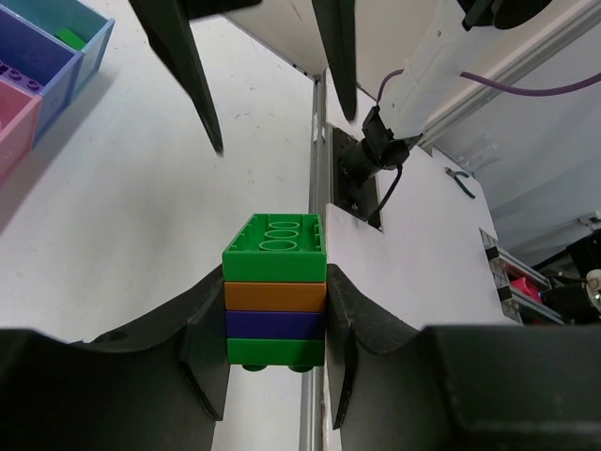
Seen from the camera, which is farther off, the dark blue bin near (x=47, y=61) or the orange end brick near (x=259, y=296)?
That would be the dark blue bin.
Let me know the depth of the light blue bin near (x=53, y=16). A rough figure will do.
It's about 40 centimeters away.
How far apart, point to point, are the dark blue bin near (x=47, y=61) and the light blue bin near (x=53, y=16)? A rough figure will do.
Looks like 8 centimeters.
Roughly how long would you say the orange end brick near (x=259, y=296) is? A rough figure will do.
Best guess, 3 centimeters.
